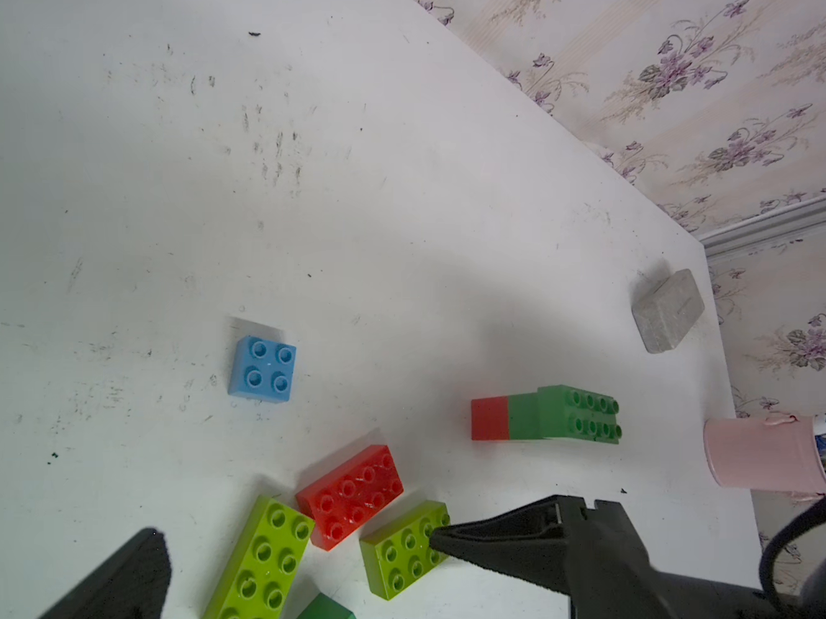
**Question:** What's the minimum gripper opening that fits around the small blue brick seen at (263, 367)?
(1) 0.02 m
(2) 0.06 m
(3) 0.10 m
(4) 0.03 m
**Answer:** (4) 0.03 m

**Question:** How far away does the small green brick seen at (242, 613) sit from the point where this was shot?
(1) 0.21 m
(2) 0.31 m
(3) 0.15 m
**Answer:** (1) 0.21 m

